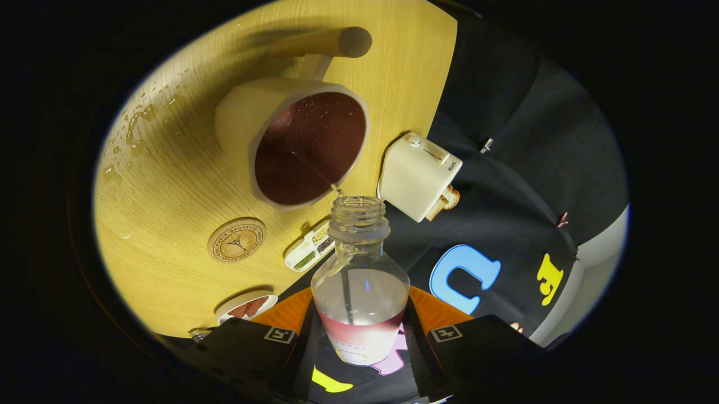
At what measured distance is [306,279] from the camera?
1.921ft

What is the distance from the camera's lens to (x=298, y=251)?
0.33 meters

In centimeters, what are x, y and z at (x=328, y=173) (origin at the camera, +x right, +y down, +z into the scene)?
(-2.3, -2.7, 11.7)

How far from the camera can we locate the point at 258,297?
0.934 feet

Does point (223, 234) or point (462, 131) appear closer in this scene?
point (223, 234)

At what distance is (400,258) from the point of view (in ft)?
2.04

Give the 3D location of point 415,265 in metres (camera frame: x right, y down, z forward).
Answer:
(0.183, 0.231, 0.612)

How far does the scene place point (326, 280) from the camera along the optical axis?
0.323ft

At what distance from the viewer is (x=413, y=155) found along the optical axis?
36.3 centimetres

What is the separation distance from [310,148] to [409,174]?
0.960 feet

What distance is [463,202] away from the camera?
2.388 feet

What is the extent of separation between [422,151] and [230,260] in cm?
42.5

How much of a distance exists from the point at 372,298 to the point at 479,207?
2.685ft

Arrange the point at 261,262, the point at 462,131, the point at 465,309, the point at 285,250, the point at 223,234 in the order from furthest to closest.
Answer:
the point at 462,131
the point at 465,309
the point at 285,250
the point at 261,262
the point at 223,234

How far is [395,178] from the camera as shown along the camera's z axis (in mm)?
422

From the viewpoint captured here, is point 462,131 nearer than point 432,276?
No

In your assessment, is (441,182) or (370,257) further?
(441,182)

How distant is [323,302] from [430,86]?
1.626 ft

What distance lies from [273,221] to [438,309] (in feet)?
0.82

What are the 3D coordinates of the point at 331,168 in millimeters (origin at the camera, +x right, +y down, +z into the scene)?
(-22, -31, 117)

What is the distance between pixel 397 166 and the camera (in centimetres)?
38.7

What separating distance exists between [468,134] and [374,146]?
816mm

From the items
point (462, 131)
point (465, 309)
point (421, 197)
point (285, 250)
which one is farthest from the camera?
point (462, 131)
